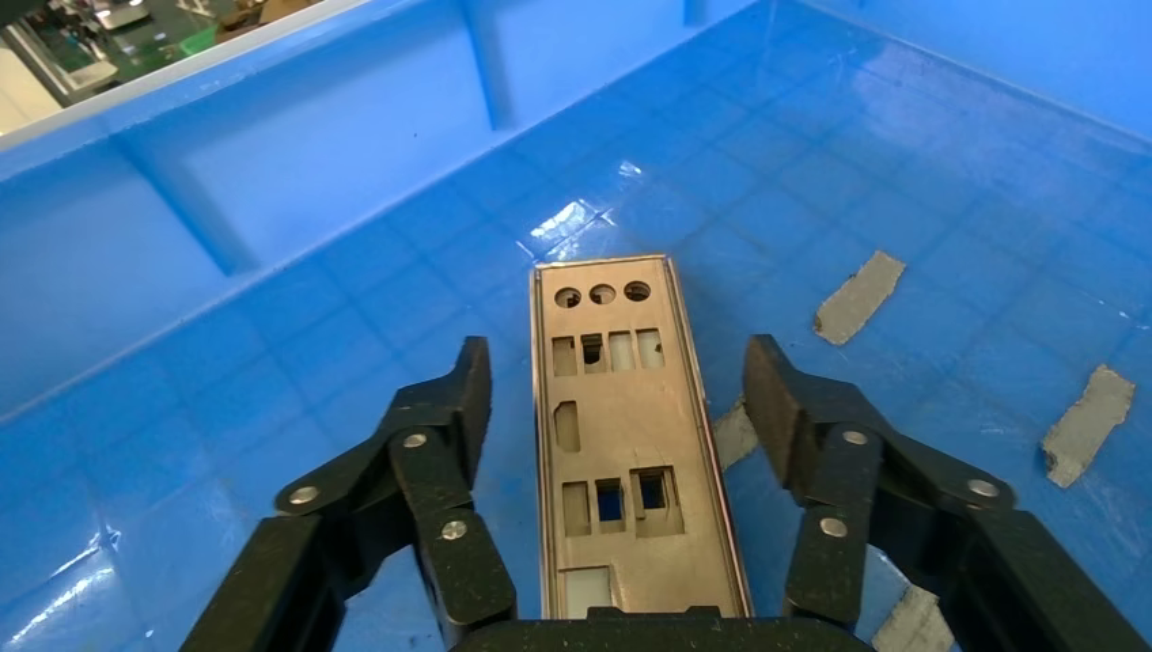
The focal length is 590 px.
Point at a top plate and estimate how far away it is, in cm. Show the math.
Position in the image: (618, 435)
Edge pixels: (537, 442), (710, 435)
Apparent size = sqrt((710 - 537)**2 + (442 - 435)**2) = 173 px
Actual size ~ 4.9 cm
Distance = focal length * actual size / apparent size = 590 * 4.9 / 173 = 16.7 cm
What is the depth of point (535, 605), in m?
0.16
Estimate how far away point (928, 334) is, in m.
0.20
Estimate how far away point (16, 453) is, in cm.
19.3
